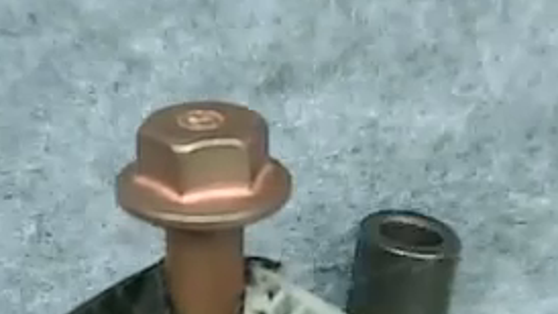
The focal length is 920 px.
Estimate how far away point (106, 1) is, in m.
0.16
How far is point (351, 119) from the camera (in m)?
0.16
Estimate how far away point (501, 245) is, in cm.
16.6
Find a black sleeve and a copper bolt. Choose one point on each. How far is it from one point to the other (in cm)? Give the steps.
Black sleeve: pixel (404, 284), depth ≈ 15.4 cm
Copper bolt: pixel (202, 262), depth ≈ 11.4 cm
Difference in the image plane ≈ 3.4 cm
Depth difference = 15.4 - 11.4 = 4.0 cm
Total distance = √(difference in the image plane² + depth difference²) = √(3.4² + 4.0²) = 5.2 cm
